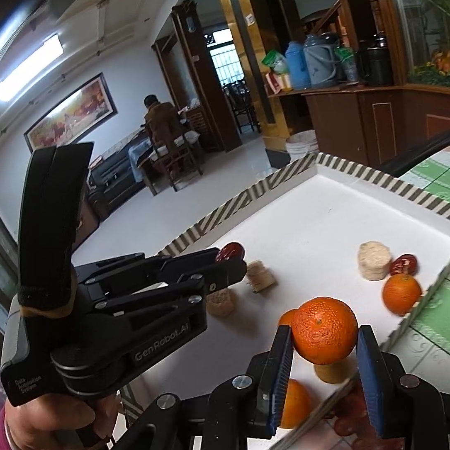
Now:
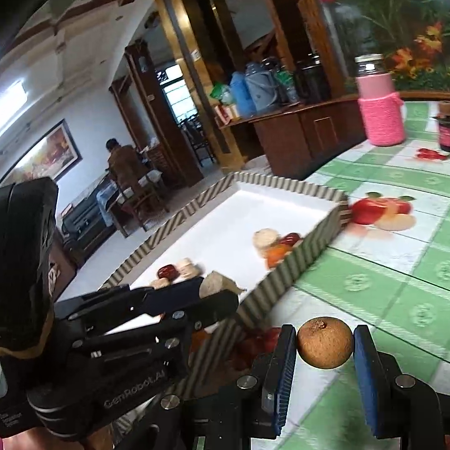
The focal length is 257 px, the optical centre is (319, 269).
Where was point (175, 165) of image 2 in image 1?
[214, 128]
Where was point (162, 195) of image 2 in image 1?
[196, 157]
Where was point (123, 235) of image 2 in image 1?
[152, 193]
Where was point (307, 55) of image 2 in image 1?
[371, 36]
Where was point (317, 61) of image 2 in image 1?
[381, 43]
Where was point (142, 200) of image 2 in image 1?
[176, 160]
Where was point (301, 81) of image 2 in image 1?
[363, 61]
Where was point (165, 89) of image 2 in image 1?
[211, 52]
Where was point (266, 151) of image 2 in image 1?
[315, 127]
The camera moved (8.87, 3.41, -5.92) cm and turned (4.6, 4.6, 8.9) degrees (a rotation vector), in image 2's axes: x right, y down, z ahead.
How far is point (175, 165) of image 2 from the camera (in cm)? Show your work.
Same point in image 1: (214, 128)
Lens distortion: too large to triangulate
Depth ≈ 301.9 cm
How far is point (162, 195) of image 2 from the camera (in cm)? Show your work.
Same point in image 1: (196, 157)
Lens distortion: too large to triangulate
Depth ≈ 293.0 cm
